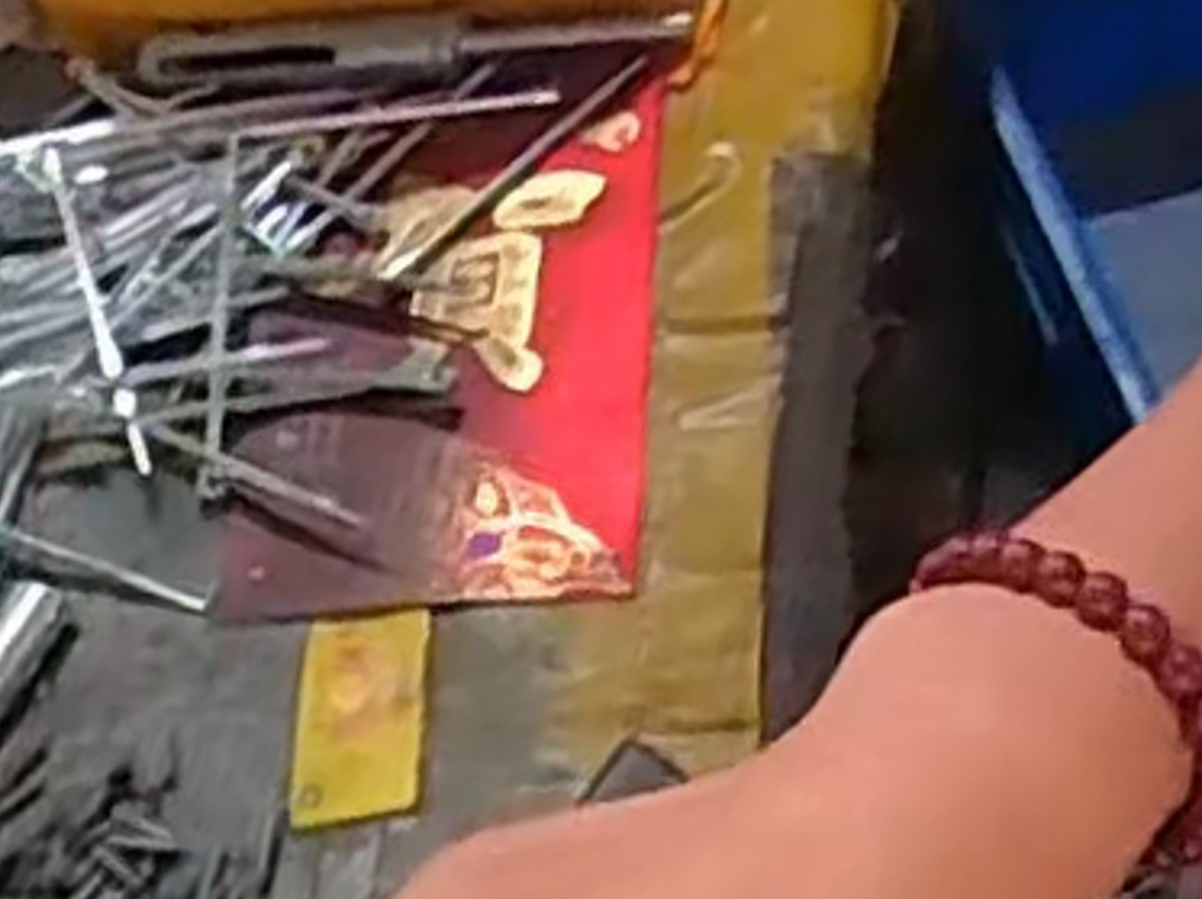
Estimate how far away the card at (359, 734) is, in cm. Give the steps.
Opposite edges: (364, 618), (354, 826)
Actual span ~ 4.0 cm
Span in the image = sqrt((364 - 354)**2 + (826 - 618)**2) = 208 px
Focal length ~ 2010 px
Depth = focal length * actual span / span in the image = 2010 * 4.0 / 208 = 38.7 cm
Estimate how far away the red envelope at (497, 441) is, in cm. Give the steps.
Opposite edges: (637, 88), (633, 592)
Actual span ~ 11.4 cm
Span in the image = sqrt((637 - 633)**2 + (592 - 88)**2) = 504 px
Depth = focal length * actual span / span in the image = 2010 * 11.4 / 504 = 45.5 cm
